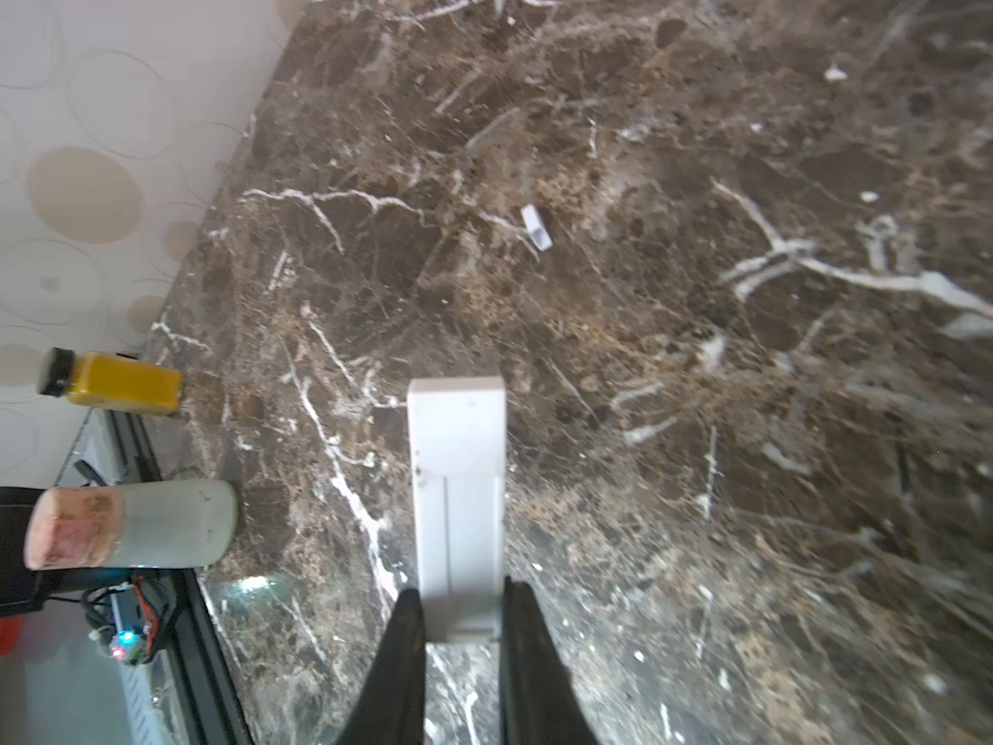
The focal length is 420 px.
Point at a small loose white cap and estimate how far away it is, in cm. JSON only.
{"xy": [535, 228], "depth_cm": 22.4}
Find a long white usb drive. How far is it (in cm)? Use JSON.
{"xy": [457, 477], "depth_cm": 8.0}
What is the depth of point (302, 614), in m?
0.28
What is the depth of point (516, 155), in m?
0.27
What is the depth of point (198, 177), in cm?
56.6
